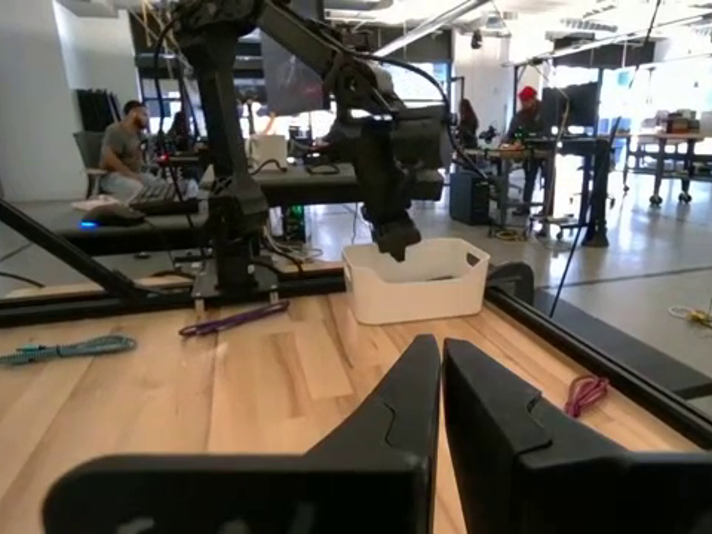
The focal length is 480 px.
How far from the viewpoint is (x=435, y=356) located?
0.09 meters

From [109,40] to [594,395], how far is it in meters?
6.22

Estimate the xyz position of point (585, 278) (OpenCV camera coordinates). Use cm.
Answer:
(159.4, 7.8, 321.1)

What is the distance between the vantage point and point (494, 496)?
2.62 inches

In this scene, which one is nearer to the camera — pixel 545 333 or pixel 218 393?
pixel 218 393

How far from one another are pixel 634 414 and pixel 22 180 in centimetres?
636.7

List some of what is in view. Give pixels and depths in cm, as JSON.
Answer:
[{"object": "table", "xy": [269, 377], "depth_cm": 52.5}]

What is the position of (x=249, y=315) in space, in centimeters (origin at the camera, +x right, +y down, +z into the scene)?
(-14.3, 6.6, 67.3)

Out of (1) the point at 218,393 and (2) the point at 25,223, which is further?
(2) the point at 25,223

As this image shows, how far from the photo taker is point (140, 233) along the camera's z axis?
3.289ft

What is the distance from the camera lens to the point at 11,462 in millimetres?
410

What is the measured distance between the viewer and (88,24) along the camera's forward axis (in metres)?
5.26

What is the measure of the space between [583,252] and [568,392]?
12.080ft

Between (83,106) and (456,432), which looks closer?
(456,432)

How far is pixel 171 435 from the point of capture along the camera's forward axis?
43.3 centimetres

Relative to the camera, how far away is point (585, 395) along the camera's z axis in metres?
0.45

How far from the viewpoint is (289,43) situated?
60.3 centimetres

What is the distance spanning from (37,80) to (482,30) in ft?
15.22
